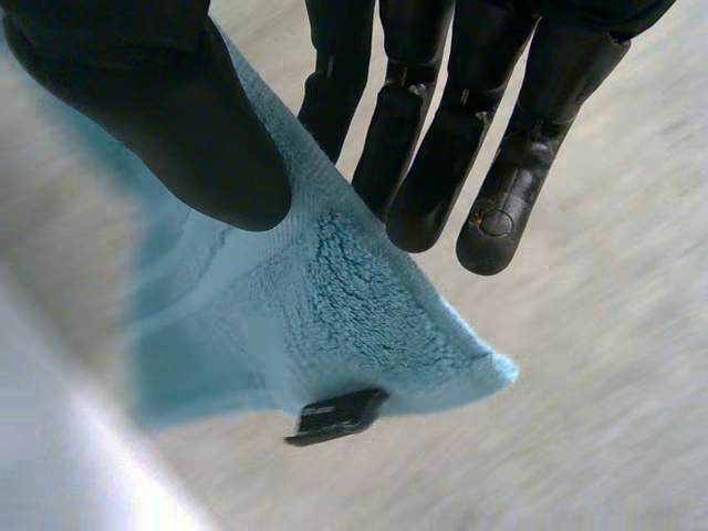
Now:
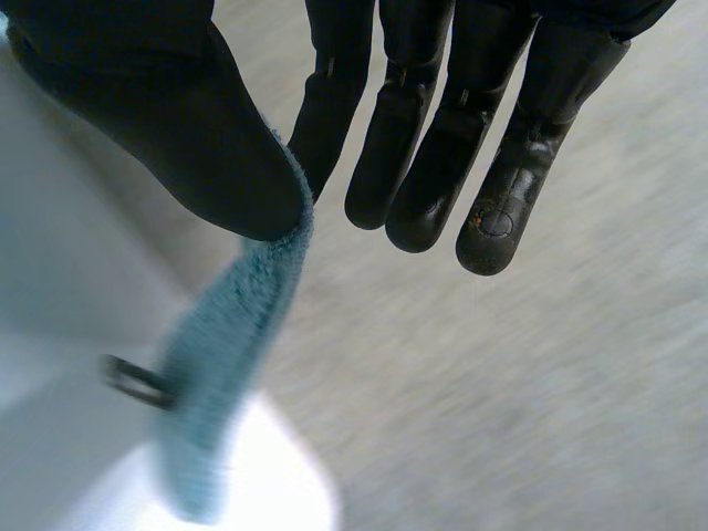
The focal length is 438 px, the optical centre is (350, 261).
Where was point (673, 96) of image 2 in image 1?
[605, 180]
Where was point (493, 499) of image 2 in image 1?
out of view
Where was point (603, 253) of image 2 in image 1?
[557, 331]
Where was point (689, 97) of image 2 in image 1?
[620, 181]
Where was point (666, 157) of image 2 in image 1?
[606, 236]
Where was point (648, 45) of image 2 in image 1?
[578, 135]
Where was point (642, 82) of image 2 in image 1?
[576, 168]
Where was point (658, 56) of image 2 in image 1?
[588, 145]
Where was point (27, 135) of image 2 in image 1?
out of view
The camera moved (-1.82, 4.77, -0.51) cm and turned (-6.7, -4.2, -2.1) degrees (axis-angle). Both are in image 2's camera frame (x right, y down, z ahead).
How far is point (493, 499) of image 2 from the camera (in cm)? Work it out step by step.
In image 1: out of view, so can't triangulate
Depth ≈ 62.5 cm
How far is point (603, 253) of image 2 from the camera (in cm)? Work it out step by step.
In image 1: (557, 331)
Lens distortion: small
Without the rotation = (557, 331) rotated by (6.7, 4.2, 2.1) degrees = (593, 289)
Disparity in y = 289 - 253 = 36 px
Pixels from centre = 289 - 261 = 28 px
Depth = (focal length · move down - pixels from centre · move ahead) / disparity = (438 · 4.77 - 28 · (-0.51)) / 36 = (2089.26 - (-14.28)) / 36 = 2103.54 / 36 = 58.4 cm
